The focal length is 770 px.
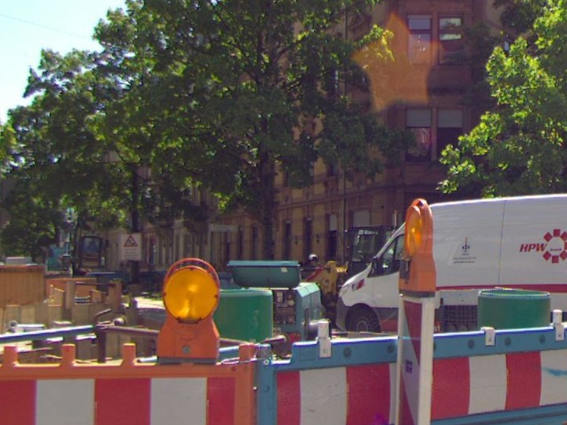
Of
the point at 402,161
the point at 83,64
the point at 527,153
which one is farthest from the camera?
the point at 83,64

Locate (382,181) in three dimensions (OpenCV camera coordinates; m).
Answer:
(4.10, -1.22, 31.24)

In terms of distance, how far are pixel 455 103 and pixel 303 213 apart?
38.3ft

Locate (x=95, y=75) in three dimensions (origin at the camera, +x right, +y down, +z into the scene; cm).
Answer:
(-1032, -741, 4644)

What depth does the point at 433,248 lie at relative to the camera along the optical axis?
43.6 ft

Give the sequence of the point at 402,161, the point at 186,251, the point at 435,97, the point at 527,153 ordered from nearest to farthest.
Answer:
the point at 527,153 → the point at 402,161 → the point at 435,97 → the point at 186,251

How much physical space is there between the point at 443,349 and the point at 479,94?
93.6 ft

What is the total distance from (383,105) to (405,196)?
4.05 m

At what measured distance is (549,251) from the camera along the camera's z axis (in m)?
11.7

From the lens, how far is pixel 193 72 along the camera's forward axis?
27.7 metres

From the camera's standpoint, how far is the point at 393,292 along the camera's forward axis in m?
13.9

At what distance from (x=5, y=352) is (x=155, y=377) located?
22.2ft

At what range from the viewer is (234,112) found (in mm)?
25069

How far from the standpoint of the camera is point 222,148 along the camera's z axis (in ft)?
95.7

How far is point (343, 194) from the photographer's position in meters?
34.5

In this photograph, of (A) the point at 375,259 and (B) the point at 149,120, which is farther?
(B) the point at 149,120

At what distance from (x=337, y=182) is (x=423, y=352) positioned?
105 ft

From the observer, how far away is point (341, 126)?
25.2m

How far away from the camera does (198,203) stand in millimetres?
53614

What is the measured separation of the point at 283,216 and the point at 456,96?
564 inches

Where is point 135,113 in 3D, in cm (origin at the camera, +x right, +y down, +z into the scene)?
(-469, -311, 2661)

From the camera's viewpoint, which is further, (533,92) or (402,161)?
(402,161)
